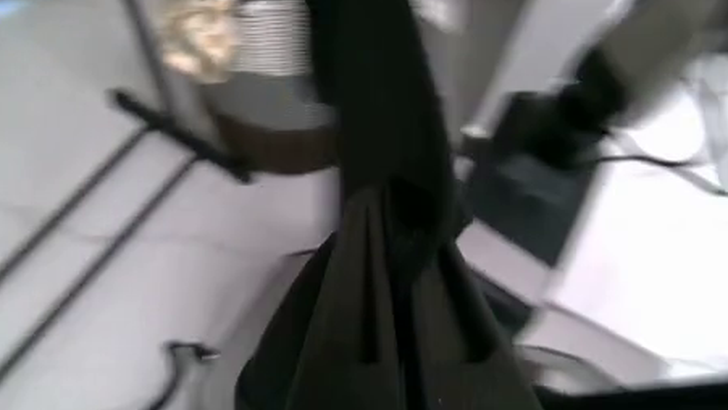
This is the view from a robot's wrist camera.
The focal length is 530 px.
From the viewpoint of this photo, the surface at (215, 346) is 987 mm away.
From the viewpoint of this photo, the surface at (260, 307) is 775 mm away.
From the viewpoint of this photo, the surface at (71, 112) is 1195 mm away.
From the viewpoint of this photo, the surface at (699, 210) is 1163 mm away.
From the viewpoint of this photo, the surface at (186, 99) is 1241 mm away.
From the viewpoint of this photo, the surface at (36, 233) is 1047 mm away.
